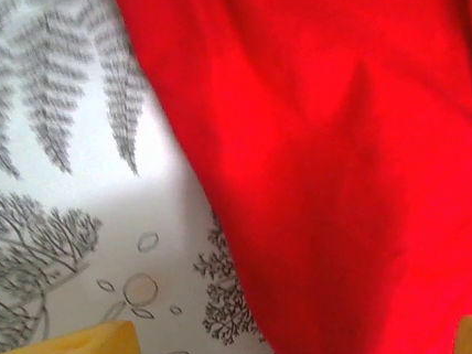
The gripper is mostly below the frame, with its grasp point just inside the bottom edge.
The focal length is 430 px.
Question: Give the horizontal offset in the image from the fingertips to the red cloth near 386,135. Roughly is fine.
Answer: Right by 26 mm

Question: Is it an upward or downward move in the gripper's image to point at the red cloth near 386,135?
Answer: Up

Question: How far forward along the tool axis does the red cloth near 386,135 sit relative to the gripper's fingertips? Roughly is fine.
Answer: 46 mm

